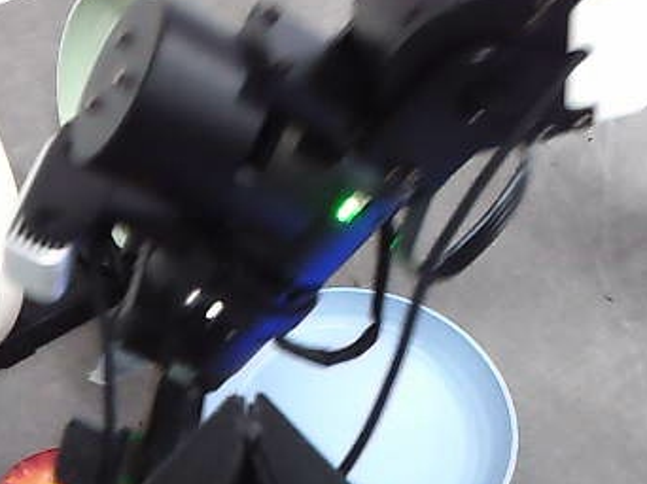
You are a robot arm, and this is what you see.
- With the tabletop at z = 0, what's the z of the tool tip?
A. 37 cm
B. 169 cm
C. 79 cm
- A
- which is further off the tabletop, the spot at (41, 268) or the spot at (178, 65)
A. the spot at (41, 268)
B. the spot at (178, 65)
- B
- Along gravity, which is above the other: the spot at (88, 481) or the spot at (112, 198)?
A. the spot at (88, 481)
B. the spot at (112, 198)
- B
